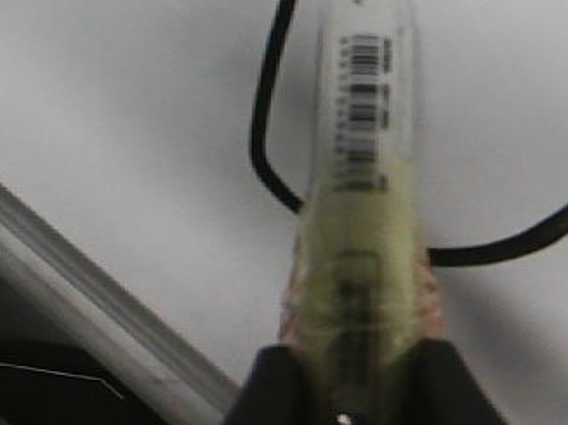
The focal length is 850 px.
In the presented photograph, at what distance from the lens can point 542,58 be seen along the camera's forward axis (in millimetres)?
136

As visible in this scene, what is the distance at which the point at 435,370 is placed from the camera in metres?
0.104

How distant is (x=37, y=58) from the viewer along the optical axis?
18.7cm

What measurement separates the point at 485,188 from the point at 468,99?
1.6 cm

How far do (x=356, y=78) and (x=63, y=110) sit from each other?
3.55 inches

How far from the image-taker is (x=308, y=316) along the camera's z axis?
0.113 meters

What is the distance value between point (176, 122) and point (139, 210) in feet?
0.082

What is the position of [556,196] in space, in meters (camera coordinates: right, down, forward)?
(0.047, -0.003, 0.143)

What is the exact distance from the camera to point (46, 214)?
205 millimetres

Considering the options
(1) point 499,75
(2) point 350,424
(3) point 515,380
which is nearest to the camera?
(2) point 350,424

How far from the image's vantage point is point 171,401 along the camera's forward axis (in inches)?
7.94

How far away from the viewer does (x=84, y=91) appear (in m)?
0.185

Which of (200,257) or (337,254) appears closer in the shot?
(337,254)

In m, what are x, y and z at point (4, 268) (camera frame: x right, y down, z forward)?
(-0.066, 0.013, 0.211)

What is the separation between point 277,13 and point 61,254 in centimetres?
8.5

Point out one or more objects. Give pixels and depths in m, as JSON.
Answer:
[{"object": "marker", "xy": [367, 96], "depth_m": 0.120}]

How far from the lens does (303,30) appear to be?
155 millimetres

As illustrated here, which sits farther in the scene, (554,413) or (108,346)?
(108,346)
